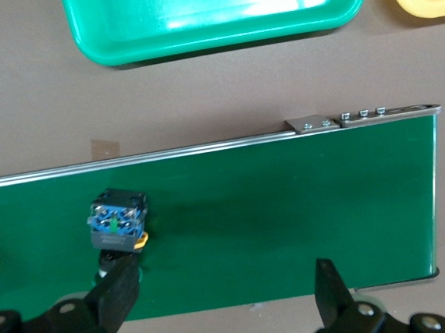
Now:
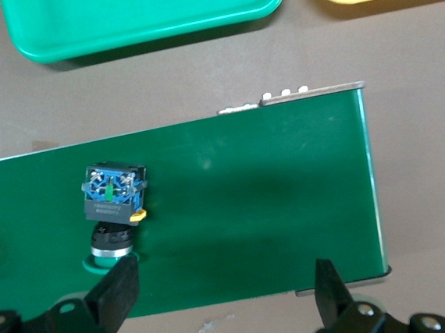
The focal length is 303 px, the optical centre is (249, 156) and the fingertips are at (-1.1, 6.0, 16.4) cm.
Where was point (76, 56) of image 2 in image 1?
[138, 60]
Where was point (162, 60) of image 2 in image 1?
[226, 62]
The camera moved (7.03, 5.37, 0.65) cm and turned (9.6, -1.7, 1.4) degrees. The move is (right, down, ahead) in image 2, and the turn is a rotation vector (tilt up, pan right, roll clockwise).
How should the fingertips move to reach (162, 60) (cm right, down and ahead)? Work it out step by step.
Match in image 1: (226, 62)
Lens distortion: small
With the camera's turn undone = (226, 62) rotated by (-9.6, 1.7, -1.4) degrees = (234, 116)
Parallax in x = 234 − 162 = 72 px
Pixels from centre = 234 − 249 = -15 px
Depth = (focal length × move right − pixels from centre × move ahead) / parallax = (303 × 7.03 − (-15) × 0.65) / 72 = (2130.09 − (-9.75)) / 72 = 2139.84 / 72 = 29.7 cm
Right of the camera = (x − centre x) × depth / focal length = (162 − 249) × 29.7 / 303 = -8.5 cm
Down from the camera = (y − centre y) × depth / focal length = (60 − 156) × 29.7 / 303 = -9.4 cm
From the fingertips = (right, down, depth) − fingertips = (-8.5, -9.4, 29.7) − (-1.1, 6.0, 16.4) = (-7.4, -15.4, 13.3) cm
Is that point where the fingertips would close? no
